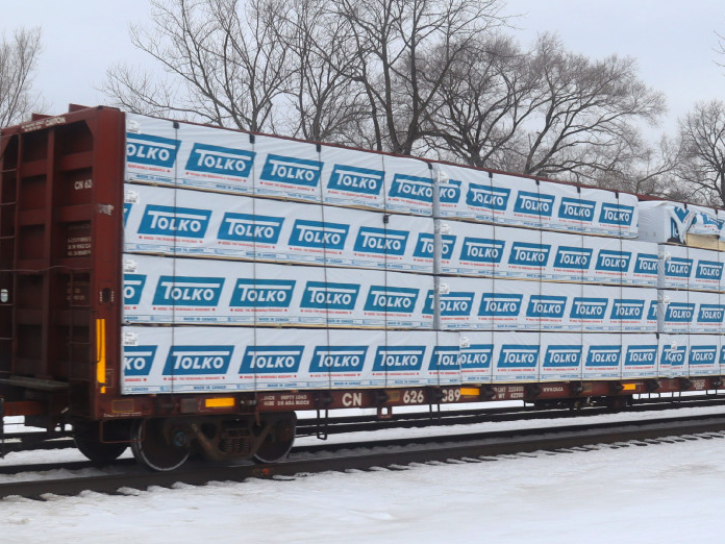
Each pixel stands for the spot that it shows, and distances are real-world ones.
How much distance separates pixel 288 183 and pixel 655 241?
6924mm

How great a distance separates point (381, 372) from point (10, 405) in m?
4.25

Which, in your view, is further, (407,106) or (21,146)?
(407,106)

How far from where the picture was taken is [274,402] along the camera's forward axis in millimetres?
10794

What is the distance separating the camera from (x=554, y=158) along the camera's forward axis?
43.4 metres

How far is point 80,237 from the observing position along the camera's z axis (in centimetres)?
1014

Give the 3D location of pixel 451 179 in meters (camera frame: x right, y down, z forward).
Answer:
(1.18, -1.22, 12.43)

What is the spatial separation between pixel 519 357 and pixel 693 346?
4.07 metres

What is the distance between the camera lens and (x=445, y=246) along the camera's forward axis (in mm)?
12318

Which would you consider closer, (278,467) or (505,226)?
(278,467)

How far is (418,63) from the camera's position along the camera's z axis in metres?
36.6

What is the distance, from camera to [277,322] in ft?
35.3

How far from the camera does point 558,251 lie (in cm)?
1359

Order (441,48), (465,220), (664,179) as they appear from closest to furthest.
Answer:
(465,220) < (441,48) < (664,179)

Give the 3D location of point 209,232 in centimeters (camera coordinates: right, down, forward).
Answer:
(-164, -42, 1028)

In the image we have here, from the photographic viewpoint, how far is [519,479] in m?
11.0

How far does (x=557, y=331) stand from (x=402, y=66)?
75.3 feet

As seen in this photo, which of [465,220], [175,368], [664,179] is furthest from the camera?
[664,179]

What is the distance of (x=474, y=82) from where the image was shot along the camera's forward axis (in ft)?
129

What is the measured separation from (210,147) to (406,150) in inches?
893

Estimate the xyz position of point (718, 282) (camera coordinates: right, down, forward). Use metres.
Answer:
(6.08, 0.19, 15.91)

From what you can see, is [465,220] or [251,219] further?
[465,220]

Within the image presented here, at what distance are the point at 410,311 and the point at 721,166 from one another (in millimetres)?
59506
